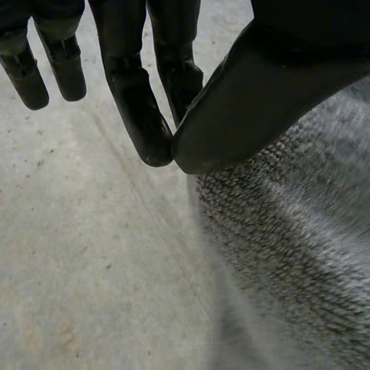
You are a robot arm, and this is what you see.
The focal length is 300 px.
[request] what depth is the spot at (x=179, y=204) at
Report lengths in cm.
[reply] About 66.9 cm.
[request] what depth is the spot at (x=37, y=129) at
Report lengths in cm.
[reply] About 70.5 cm.
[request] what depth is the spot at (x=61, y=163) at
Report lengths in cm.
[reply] About 67.1 cm.
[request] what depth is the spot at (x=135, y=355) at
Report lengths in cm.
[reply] About 52.0 cm.
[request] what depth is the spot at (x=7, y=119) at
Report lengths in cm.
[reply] About 70.7 cm.
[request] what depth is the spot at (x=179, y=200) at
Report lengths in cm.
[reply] About 67.4 cm.
